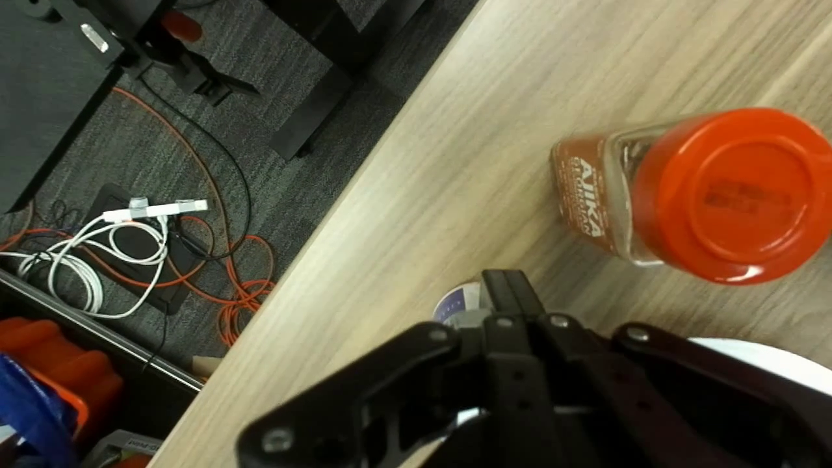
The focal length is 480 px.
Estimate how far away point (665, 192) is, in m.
0.115
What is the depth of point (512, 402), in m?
0.090
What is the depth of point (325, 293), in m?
0.235
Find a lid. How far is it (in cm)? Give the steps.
Pixel: (732, 203)
Edge pixels: (731, 110), (731, 283)
Span in the image = 283 - 110 = 173 px
Actual span ≈ 4.1 cm
Depth = focal length · actual span / span in the image = 480 · 4.1 / 173 = 11.4 cm
